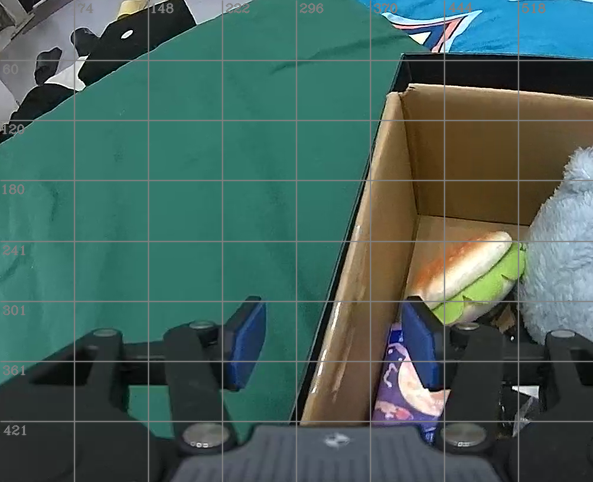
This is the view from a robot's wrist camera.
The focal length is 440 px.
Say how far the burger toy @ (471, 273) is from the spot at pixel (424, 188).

2.9 inches

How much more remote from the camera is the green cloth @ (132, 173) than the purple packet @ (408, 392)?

8.1 inches

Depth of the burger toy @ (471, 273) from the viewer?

6.6 inches

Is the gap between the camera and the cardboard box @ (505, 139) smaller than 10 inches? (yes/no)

yes

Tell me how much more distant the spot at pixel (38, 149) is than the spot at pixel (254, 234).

6.4 inches

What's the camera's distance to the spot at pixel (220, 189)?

13.2 inches

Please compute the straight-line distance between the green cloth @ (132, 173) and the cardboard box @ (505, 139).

12.6 inches

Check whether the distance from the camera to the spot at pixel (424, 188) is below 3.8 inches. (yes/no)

no

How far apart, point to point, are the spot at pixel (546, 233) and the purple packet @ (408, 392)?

3.5 inches

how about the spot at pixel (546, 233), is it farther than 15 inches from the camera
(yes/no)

no

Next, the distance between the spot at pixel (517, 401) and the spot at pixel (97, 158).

16.5 inches

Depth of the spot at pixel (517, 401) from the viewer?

6.1 inches

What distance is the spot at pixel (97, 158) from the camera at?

16.3 inches

